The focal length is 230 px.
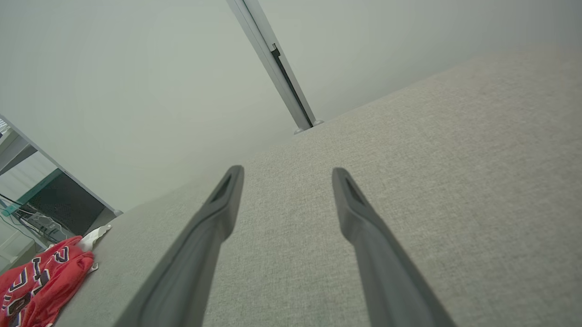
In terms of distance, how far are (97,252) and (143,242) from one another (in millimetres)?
179

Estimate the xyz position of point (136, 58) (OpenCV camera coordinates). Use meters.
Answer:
(-0.458, -0.311, 0.648)

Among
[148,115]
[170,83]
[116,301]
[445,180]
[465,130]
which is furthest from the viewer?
[148,115]

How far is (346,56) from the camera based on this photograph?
603 millimetres

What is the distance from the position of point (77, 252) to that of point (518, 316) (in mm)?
626

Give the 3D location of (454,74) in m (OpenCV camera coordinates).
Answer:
(0.254, -0.139, 0.340)

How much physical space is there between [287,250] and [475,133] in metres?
0.223

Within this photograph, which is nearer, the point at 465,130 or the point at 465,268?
the point at 465,268

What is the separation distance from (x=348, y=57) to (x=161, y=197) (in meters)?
0.601

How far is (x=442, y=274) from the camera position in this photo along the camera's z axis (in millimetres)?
150

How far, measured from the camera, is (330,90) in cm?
66.2

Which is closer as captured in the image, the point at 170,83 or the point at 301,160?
the point at 301,160

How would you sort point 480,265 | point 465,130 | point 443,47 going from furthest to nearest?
point 443,47 → point 465,130 → point 480,265

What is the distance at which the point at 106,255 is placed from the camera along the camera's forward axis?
1.373 ft

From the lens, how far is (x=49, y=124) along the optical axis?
80.2 cm

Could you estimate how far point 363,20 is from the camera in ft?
1.806

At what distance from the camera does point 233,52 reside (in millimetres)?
622

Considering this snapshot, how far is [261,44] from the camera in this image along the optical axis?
0.607 m

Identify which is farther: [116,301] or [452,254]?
[116,301]

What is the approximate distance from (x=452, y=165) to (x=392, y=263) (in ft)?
0.630

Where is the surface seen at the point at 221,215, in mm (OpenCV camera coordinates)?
(-25, 19, 81)

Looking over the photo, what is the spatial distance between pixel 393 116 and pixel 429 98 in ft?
0.185

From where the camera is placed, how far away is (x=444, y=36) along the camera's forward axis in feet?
1.813
